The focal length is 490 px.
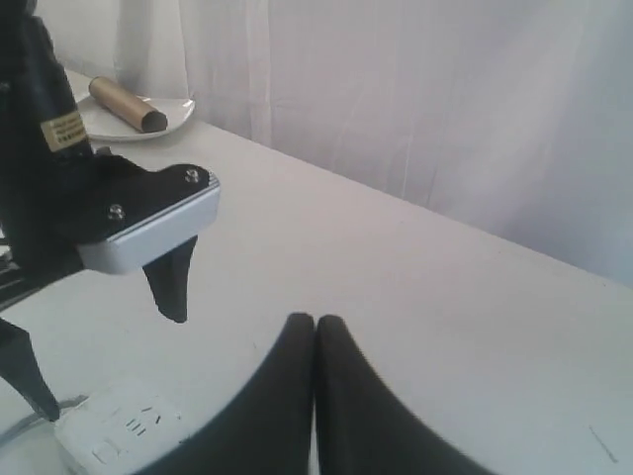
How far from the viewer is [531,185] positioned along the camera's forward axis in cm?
67.1

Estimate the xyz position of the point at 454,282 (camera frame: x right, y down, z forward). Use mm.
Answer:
(167, 78, 587)

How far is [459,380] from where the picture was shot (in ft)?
1.532

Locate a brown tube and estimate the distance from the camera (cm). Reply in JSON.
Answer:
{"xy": [124, 104], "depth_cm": 86.4}

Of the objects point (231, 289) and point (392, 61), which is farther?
point (392, 61)

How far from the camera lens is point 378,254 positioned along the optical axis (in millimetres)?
618

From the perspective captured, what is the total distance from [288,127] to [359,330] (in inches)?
17.47

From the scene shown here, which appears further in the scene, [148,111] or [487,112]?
[148,111]

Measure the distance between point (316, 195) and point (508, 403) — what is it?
15.20 inches

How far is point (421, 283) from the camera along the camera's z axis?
579 millimetres

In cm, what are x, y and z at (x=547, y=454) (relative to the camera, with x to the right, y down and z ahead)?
(19.5, 19.9, 41.4)

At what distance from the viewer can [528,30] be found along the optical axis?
0.574m

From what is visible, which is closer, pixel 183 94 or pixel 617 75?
pixel 617 75

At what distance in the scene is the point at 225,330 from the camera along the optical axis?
0.500 metres

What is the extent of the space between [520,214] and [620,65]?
0.750 ft

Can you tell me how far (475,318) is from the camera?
542 millimetres

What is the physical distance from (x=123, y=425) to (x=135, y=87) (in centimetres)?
82.8

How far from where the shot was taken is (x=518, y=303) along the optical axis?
0.570 metres
